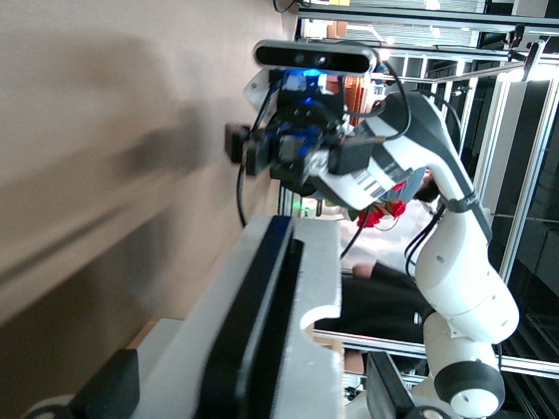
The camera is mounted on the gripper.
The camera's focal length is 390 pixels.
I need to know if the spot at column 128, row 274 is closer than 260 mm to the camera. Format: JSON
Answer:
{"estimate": false}
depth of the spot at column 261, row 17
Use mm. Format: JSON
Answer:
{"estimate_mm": 799}
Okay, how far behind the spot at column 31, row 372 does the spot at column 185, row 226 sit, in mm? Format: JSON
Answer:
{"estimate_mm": 253}
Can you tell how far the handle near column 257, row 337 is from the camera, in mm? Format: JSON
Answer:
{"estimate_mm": 159}
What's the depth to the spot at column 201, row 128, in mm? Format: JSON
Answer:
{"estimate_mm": 518}
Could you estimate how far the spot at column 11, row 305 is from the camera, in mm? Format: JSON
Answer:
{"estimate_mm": 225}
